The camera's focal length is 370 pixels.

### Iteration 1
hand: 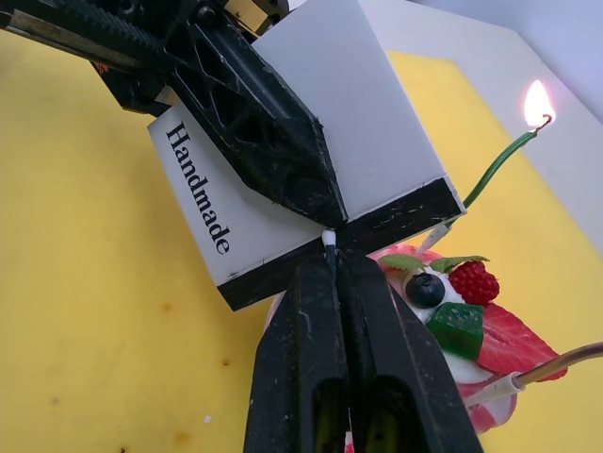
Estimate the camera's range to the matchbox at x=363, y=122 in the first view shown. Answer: Roughly 11.1 centimetres from the viewpoint.
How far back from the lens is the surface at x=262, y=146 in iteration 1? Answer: Close to 10.8 centimetres.

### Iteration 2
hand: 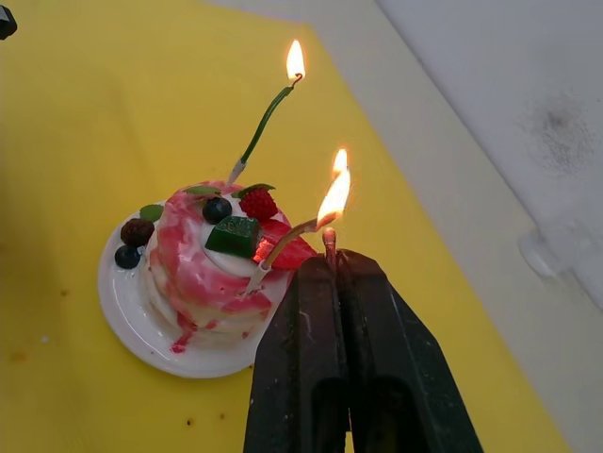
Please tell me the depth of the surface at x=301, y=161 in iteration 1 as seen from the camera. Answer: Around 10.7 centimetres.
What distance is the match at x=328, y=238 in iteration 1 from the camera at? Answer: The depth is 10.9 centimetres.
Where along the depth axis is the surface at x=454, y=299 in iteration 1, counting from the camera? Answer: Close to 14.0 centimetres.
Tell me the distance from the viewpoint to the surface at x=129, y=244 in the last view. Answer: 22.0 centimetres or so.
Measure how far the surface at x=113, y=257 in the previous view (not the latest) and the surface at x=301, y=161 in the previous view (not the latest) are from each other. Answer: Around 13.4 centimetres.
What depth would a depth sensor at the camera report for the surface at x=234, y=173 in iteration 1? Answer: Depth: 12.6 centimetres.
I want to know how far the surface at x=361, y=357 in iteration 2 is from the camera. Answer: Maybe 6.3 centimetres.
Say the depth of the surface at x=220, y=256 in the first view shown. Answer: Roughly 12.8 centimetres from the viewpoint.
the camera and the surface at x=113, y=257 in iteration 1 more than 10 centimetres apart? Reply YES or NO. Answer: YES
